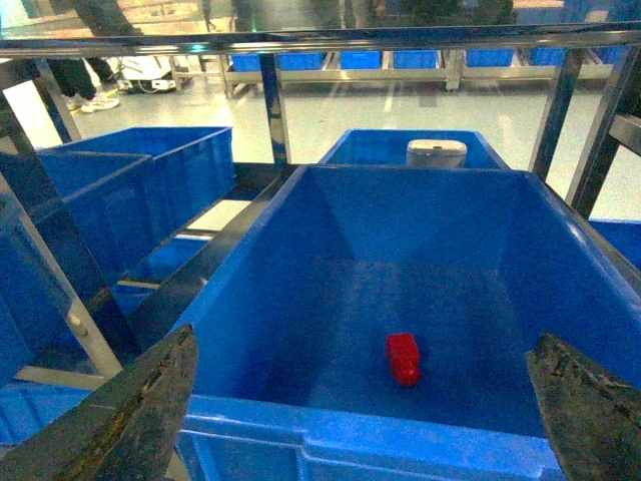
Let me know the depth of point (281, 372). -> 0.484 m.
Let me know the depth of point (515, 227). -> 0.602 m.
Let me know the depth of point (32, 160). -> 0.340 m.
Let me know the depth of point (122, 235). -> 0.666 m.
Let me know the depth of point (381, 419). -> 0.219 m.
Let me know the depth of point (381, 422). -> 0.217 m.
